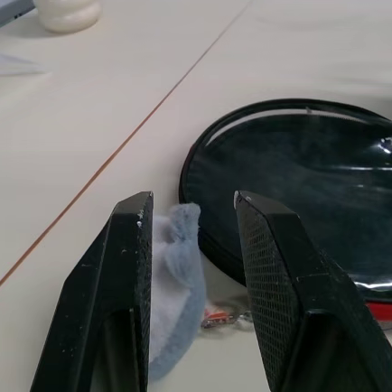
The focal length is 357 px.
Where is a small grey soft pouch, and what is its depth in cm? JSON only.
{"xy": [173, 283], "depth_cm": 19.4}
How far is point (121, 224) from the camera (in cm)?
7.5
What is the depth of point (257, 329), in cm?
8.0
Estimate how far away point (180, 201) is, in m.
0.250
